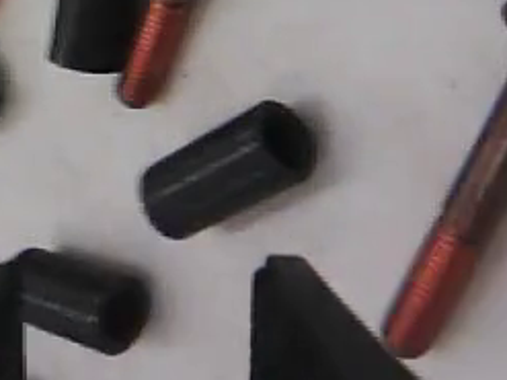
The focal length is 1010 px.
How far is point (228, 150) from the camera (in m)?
0.206
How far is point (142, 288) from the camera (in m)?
0.243
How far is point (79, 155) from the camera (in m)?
0.260
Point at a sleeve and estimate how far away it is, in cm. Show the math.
Position in the image: (81, 300)
Opposite edges: (21, 278), (148, 321)
Size in pixels = sqrt((148 - 21)^2 + (321 - 278)^2) = 134 px
Real size: about 3.4 cm
Depth = focal length * real size / size in pixels = 1010 * 3.4 / 134 = 25.6 cm
